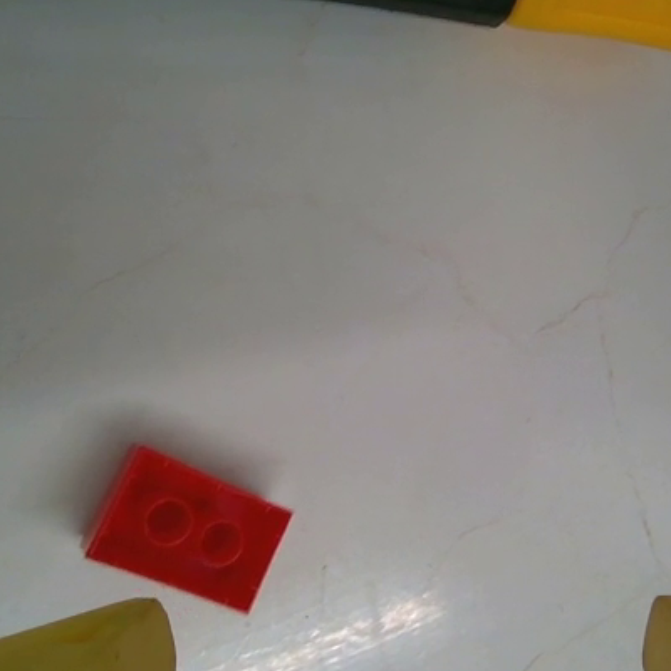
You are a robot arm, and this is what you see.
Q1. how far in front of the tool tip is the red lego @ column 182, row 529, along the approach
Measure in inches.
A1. 3.0 inches

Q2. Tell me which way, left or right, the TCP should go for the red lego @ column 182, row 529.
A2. left

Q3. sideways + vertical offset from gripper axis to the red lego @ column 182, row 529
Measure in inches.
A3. left: 2.4 inches, down: 1.6 inches

